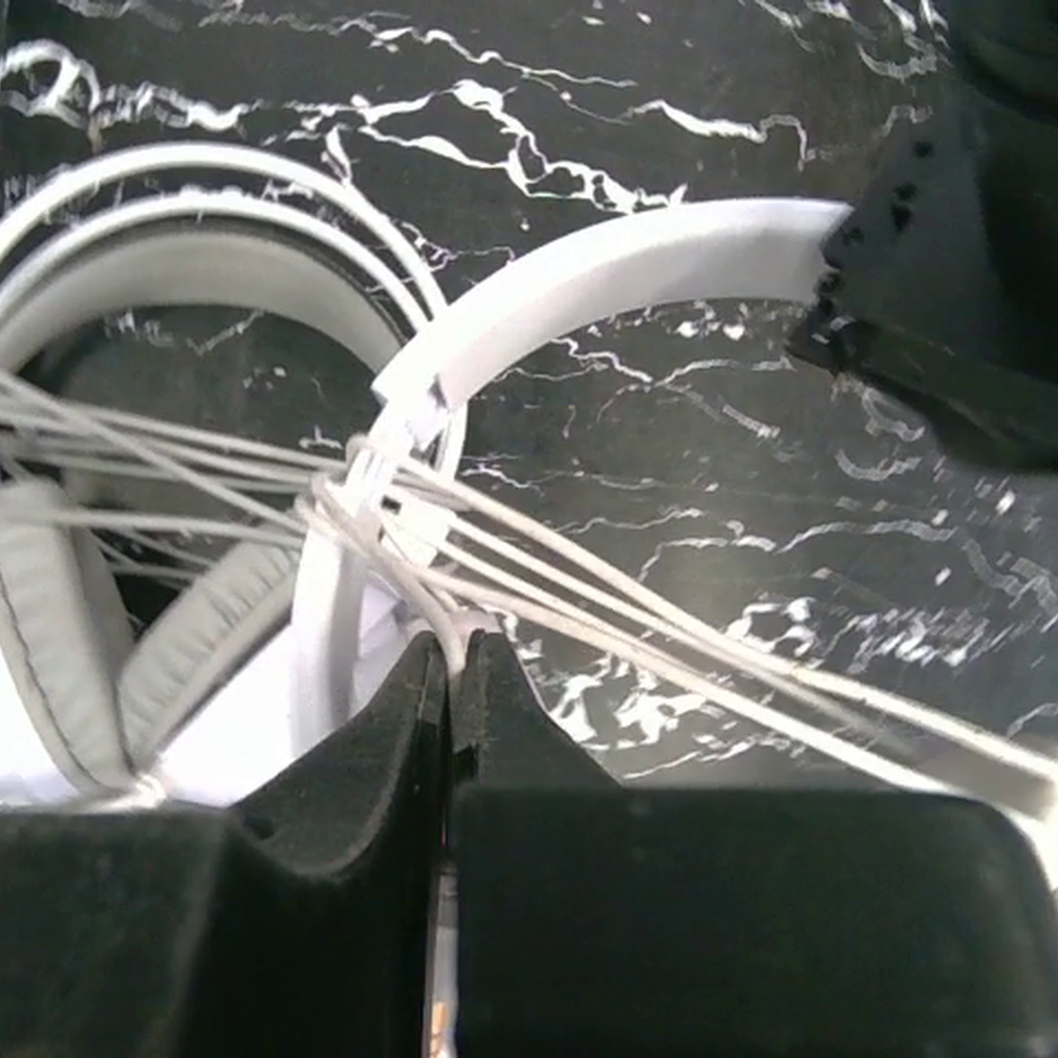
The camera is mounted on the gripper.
Q: Depth of the white headphones at 704,252 from the viewer?
A: 7.4 inches.
Q: What's the actual width across the padded ear cup at 56,605?
A: 1.4 inches.
Q: Along whichever side is longest, how long is the padded ear cup at 56,605?
A: 3.2 inches.
